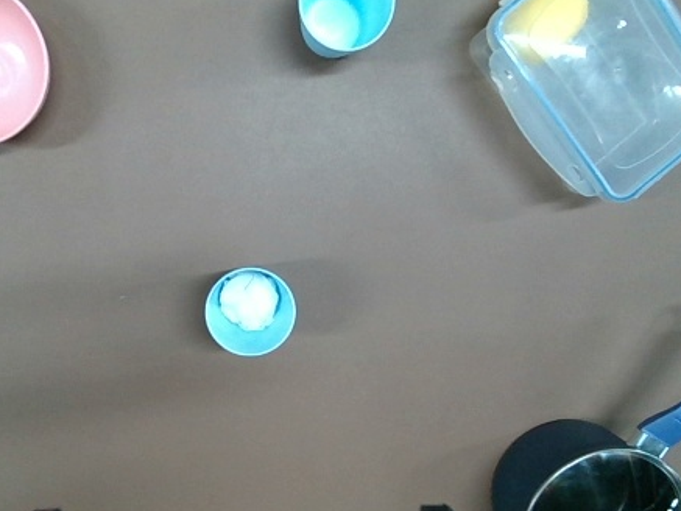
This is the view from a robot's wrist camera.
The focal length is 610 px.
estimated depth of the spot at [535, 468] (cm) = 59.9
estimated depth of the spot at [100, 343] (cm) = 57.1
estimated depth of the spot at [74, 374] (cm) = 57.1
